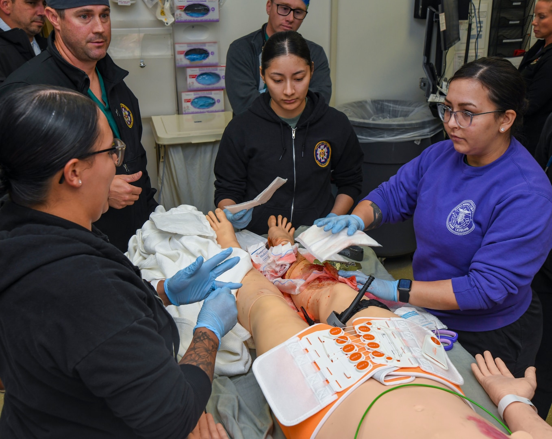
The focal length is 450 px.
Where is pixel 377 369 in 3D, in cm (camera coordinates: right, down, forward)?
(24, 36, 108)

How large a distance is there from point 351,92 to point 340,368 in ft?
10.2

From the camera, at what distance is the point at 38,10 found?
244 cm

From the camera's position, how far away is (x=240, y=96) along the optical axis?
2736mm

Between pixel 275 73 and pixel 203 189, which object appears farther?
pixel 203 189

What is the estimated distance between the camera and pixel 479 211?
1429 mm

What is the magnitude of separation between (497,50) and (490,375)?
125 inches

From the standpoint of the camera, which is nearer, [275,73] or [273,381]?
[273,381]

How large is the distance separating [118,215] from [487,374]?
1603mm

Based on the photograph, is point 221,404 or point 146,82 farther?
point 146,82

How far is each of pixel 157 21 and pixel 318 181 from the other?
1.87 meters

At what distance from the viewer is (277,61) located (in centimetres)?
204

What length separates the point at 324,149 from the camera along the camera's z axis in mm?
2270

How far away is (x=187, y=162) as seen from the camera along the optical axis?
3.26 metres

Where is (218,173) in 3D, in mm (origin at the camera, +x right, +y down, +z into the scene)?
(-284, -230, 2256)

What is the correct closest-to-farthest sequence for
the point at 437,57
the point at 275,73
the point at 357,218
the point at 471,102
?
the point at 471,102
the point at 357,218
the point at 275,73
the point at 437,57

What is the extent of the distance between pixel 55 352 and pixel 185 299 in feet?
1.97

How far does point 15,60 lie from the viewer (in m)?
2.27

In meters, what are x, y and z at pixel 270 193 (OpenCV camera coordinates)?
(-0.02, -0.11, 1.95)

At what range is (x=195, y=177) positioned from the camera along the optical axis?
333 cm

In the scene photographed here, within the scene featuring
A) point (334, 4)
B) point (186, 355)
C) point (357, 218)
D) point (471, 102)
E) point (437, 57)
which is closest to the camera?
point (186, 355)

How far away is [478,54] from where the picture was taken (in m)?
3.64

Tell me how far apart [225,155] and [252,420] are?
133cm
